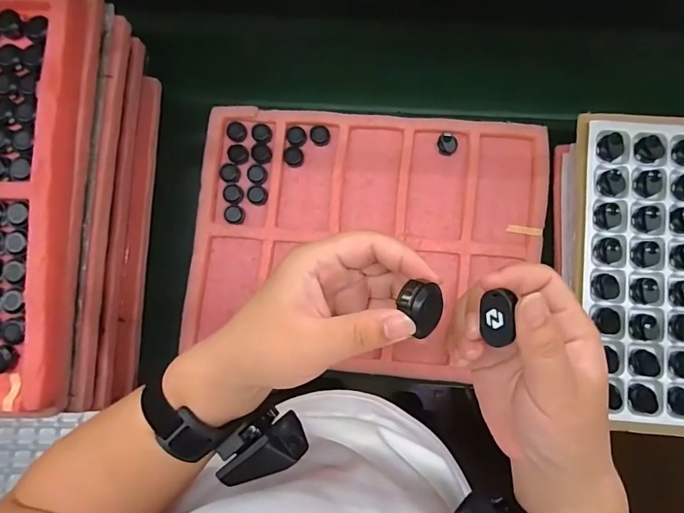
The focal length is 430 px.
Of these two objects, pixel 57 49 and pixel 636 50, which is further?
pixel 636 50

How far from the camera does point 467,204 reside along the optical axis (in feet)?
2.024

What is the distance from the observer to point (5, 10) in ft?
1.629

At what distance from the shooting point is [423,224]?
2.049ft

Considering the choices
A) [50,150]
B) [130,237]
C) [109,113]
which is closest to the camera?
[50,150]

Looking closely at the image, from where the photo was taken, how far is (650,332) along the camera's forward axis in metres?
0.482

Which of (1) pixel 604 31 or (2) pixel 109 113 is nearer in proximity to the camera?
(2) pixel 109 113

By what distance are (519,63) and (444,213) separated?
1.049ft

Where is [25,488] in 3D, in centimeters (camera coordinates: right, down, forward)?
(-21.3, 15.7, 30.1)

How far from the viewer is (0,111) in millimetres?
492

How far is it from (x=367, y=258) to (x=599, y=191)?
0.413m

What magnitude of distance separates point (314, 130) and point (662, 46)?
521mm

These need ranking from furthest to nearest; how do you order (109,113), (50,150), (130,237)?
(130,237), (109,113), (50,150)

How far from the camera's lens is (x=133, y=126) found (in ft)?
1.987

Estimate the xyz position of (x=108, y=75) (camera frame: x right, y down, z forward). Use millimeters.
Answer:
(-288, -224, 549)

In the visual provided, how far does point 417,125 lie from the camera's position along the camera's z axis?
627 mm

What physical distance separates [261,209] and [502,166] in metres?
0.360

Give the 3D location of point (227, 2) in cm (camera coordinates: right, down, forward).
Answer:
(-23.5, -52.5, 90.3)

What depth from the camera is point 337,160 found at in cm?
63.8

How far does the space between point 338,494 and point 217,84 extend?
94.4 cm

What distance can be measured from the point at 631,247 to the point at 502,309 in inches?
15.57

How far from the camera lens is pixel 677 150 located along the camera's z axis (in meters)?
0.503

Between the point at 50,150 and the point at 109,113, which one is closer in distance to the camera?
the point at 50,150
